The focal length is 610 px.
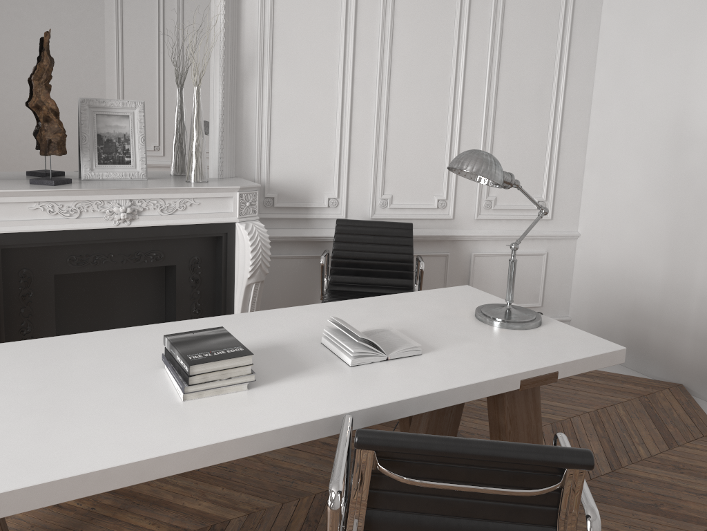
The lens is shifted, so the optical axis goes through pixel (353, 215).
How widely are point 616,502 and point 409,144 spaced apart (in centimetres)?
234

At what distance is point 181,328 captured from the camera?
88.6 inches

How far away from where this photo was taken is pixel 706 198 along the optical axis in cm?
363

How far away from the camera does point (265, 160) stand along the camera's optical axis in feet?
12.4

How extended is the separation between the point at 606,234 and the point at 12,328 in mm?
3675

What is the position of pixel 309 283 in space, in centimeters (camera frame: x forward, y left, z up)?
(400, 29, -44)

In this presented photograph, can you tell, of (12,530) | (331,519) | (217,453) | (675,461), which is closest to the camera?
(331,519)

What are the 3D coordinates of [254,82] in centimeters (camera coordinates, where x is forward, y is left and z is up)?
(371, 60, 81)

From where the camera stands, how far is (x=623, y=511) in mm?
2511

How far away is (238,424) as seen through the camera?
158 centimetres

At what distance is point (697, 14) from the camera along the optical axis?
363cm

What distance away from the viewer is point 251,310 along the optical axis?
3.47m

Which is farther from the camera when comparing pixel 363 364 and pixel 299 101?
pixel 299 101

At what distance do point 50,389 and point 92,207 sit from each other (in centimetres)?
145

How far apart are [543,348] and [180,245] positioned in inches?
79.7

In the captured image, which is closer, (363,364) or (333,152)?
(363,364)

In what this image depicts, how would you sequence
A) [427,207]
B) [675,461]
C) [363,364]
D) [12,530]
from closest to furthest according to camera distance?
[363,364], [12,530], [675,461], [427,207]

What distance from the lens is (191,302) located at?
345cm

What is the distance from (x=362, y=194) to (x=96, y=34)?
1811 millimetres

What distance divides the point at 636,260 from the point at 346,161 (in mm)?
2029

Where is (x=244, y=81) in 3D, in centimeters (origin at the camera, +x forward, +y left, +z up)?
(369, 66, 81)

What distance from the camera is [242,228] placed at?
10.9ft

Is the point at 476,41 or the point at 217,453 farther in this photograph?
the point at 476,41
